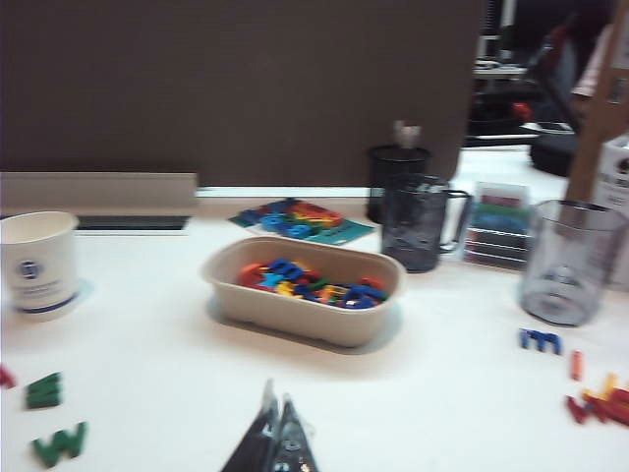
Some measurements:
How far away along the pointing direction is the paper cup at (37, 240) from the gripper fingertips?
256 millimetres
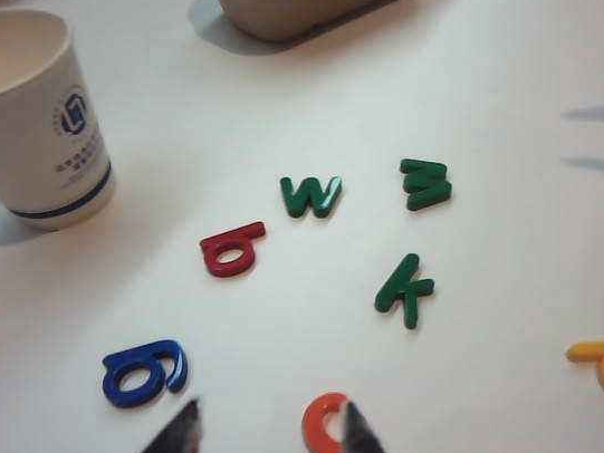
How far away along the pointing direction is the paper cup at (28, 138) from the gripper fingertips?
135 millimetres
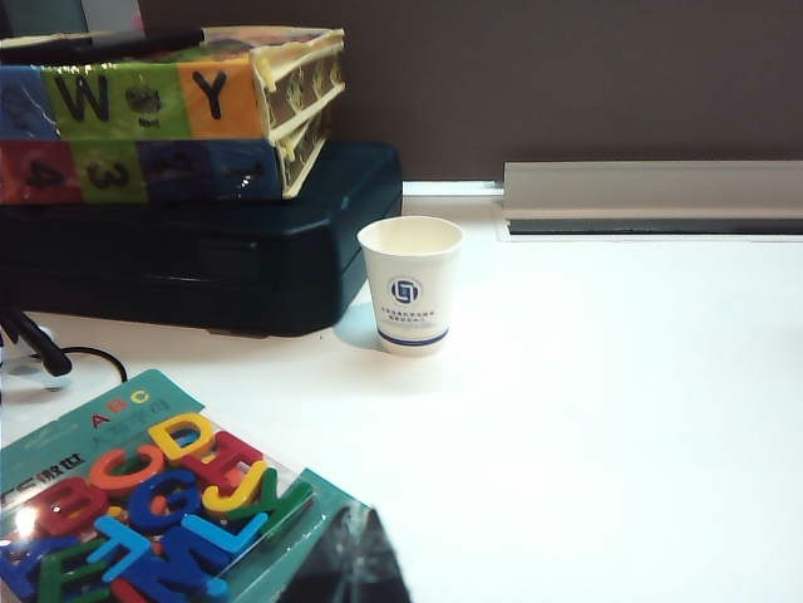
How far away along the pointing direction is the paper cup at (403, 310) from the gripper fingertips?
276 millimetres
